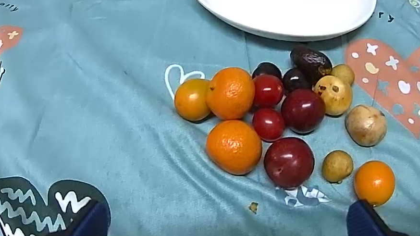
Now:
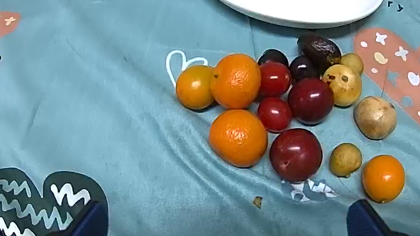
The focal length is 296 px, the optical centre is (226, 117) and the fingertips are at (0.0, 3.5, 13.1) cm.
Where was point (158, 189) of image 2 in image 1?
[158, 196]
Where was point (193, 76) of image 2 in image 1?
[190, 89]
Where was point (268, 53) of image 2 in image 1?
[262, 66]
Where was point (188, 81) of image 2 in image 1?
[186, 94]
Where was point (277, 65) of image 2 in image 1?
[270, 77]
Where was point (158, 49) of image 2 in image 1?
[157, 63]
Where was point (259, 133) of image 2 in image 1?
[253, 142]
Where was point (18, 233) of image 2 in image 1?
out of view
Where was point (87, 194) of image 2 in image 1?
[90, 201]
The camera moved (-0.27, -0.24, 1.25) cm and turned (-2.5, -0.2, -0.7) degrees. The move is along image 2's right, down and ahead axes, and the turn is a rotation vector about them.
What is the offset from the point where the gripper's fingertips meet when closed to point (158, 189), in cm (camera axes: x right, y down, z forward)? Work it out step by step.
Match in image 1: (158, 196)
Lens distortion: small
Without the rotation = (158, 196) rotated by (2.5, 0.2, 0.7) degrees = (159, 181)
Disparity in y = 181 - 189 = -8 px, too small to triangulate
Depth: about 23.1 cm
Right of the camera: about -5.5 cm
Down from the camera: about 5.8 cm
Offset = (right, down, depth) - fingertips = (-5.5, 5.8, 23.1) - (0.0, 3.5, 13.1) = (-5.5, 2.3, 10.0) cm
Would the fingertips close on that exact spot? no
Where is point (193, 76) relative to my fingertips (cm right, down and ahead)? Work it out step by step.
Match in image 1: (190, 89)
Lens distortion: small
Without the rotation = (190, 89) rotated by (2.5, 0.2, 0.7) degrees = (191, 75)
Disparity in x = 191 - 193 = -2 px, too small to triangulate
Depth: about 24.8 cm
Right of the camera = (x - centre x) * depth / focal length = (193 - 226) * 24.8 / 296 = -2.8 cm
Down from the camera = (y - centre y) * depth / focal length = (76 - 117) * 24.8 / 296 = -3.4 cm
Offset = (right, down, depth) - fingertips = (-2.8, -3.4, 24.8) - (0.0, 3.5, 13.1) = (-2.8, -6.9, 11.7) cm
Would the fingertips close on that exact spot? no
